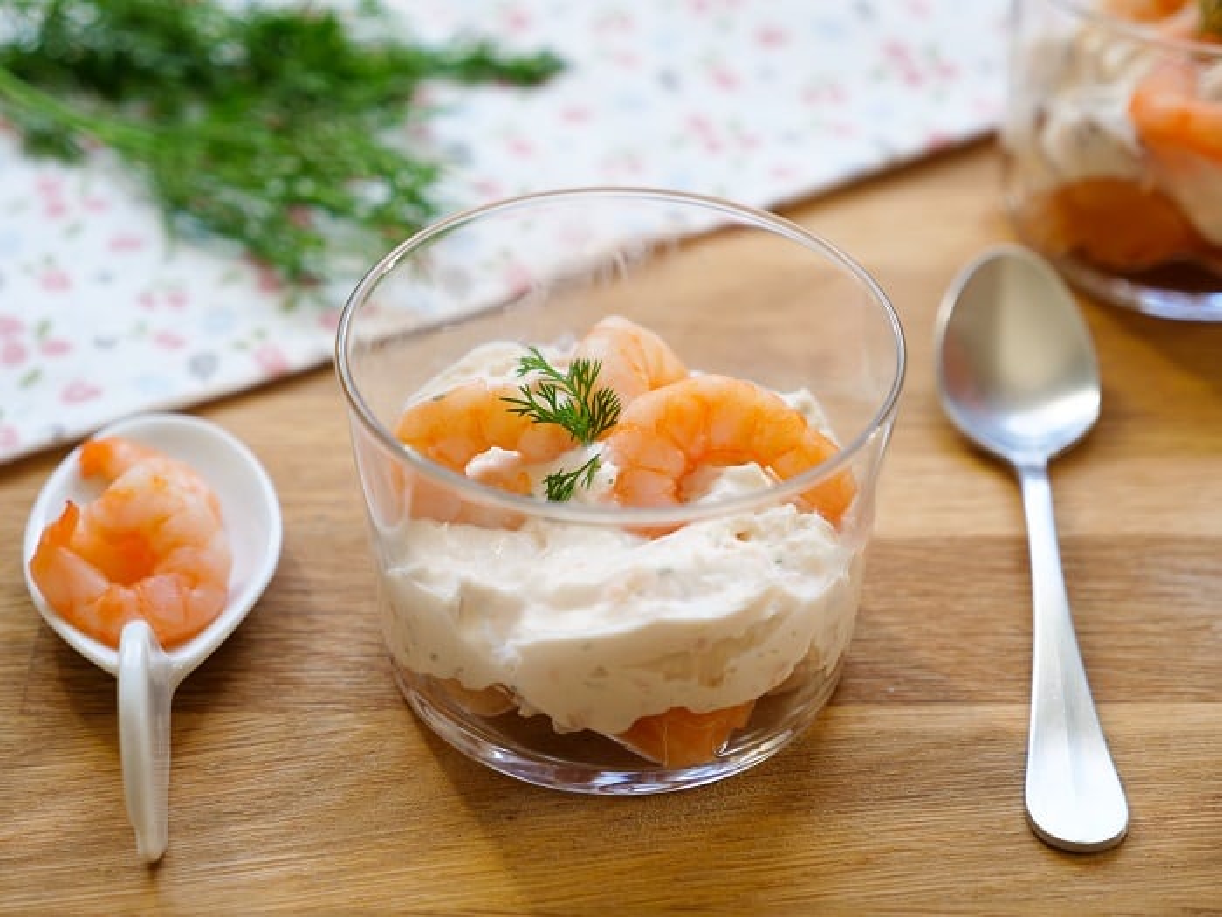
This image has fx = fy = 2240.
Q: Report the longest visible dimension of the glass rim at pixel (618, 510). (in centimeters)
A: 8.5 centimeters
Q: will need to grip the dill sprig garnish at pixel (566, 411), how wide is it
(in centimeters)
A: 1.8 centimeters
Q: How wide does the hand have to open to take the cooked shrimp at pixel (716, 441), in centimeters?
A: 2.1 centimeters
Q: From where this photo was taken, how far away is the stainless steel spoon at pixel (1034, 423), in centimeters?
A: 43.1 centimeters
